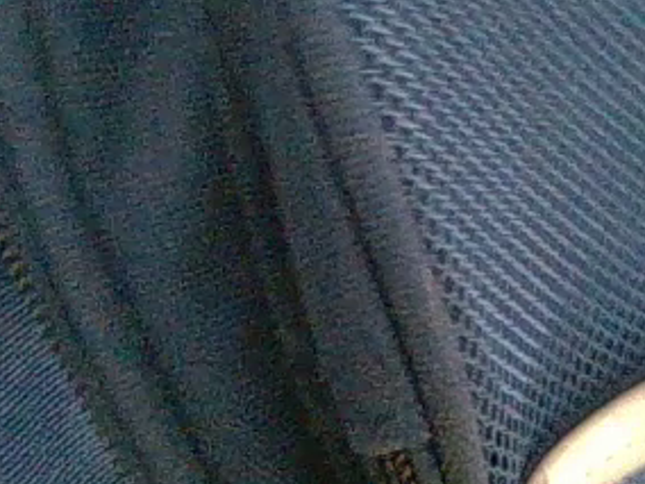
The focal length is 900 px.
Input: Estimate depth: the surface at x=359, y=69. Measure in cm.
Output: It's 8.2cm away.
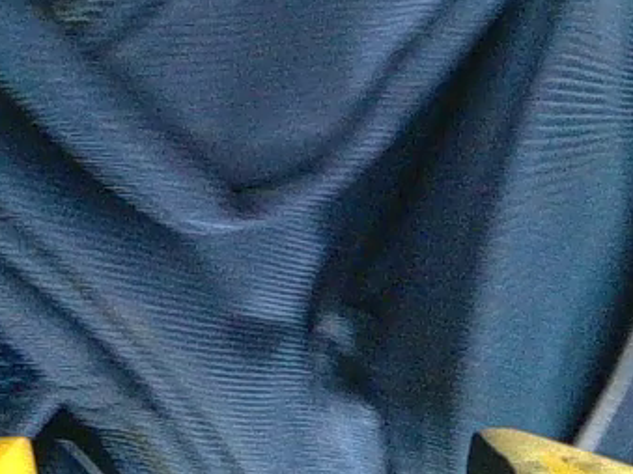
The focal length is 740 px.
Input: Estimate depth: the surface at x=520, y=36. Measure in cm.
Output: It's 13.4cm away.
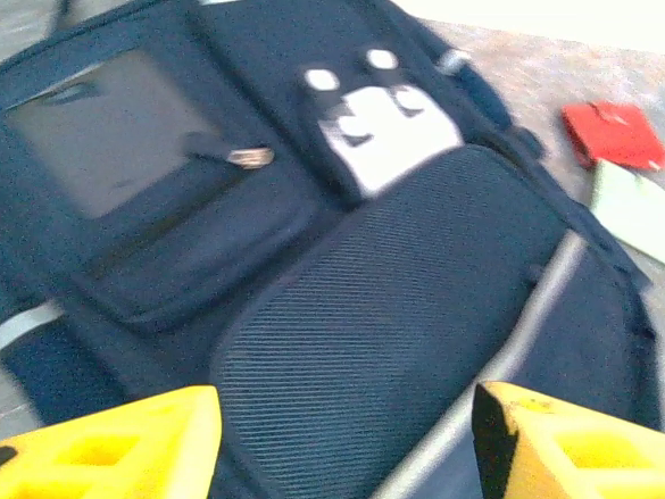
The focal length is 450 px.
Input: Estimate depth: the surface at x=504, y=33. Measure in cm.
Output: It's 51.9cm away.
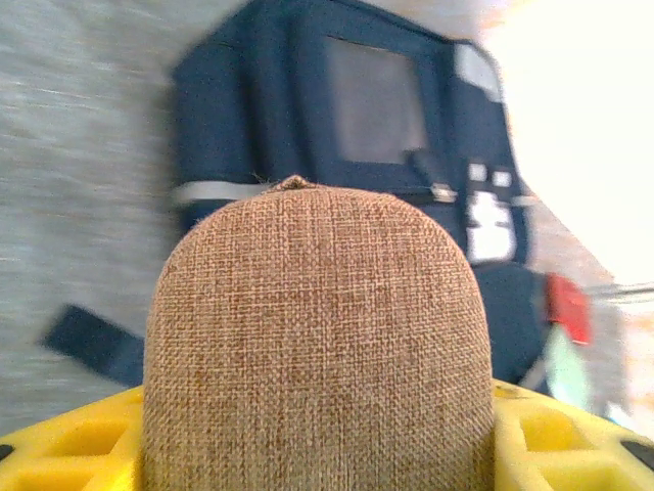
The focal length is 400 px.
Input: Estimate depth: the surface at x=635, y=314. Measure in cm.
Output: It's 76.9cm away.
